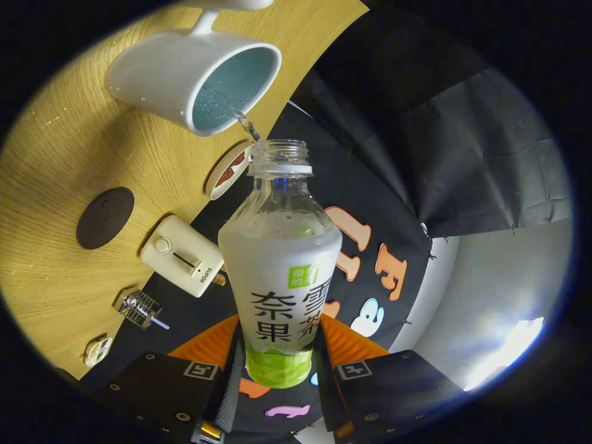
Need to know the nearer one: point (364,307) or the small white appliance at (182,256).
small white appliance at (182,256)
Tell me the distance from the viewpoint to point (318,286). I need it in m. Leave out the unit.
0.086
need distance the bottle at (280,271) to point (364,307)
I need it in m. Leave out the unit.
1.005
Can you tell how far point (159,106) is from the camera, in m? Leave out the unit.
0.059
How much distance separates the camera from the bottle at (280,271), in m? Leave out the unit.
0.076
